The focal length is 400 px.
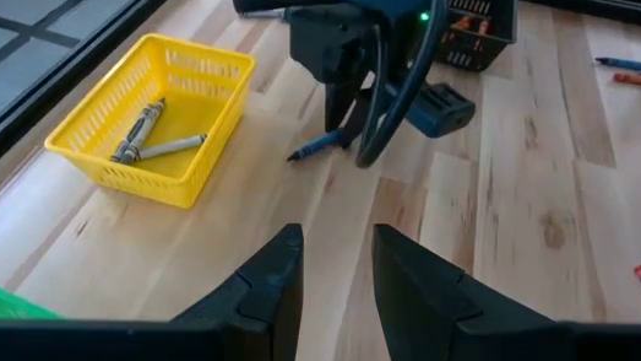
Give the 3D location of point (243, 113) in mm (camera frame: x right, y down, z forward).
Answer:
(-78, -67, 395)

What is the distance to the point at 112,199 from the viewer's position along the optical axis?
0.32 m

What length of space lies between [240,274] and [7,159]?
0.37m

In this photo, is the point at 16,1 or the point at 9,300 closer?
the point at 9,300

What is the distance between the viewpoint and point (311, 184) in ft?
1.15

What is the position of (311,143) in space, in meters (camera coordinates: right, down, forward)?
(-0.009, -0.035, 0.372)

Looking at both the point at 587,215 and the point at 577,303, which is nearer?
the point at 577,303

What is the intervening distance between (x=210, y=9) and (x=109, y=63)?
0.15 metres

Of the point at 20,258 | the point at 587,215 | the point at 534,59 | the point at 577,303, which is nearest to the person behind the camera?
the point at 20,258

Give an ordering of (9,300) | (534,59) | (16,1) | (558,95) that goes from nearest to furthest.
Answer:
(9,300), (558,95), (534,59), (16,1)

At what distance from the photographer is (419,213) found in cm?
34.3

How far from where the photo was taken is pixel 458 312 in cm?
6.2

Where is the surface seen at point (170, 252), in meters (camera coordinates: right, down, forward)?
(-0.114, 0.055, 0.299)

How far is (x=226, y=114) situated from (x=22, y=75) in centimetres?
184.4

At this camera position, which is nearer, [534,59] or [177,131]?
[177,131]

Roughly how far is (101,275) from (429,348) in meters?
0.28

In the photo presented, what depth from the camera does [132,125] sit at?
36.2cm

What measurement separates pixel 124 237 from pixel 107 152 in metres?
0.08

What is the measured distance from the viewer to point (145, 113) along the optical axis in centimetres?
36.7

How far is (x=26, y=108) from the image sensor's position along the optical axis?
0.35m

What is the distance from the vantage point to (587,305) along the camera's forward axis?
1.007 feet

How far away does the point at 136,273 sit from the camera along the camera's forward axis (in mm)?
287

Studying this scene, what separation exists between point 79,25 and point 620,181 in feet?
7.38
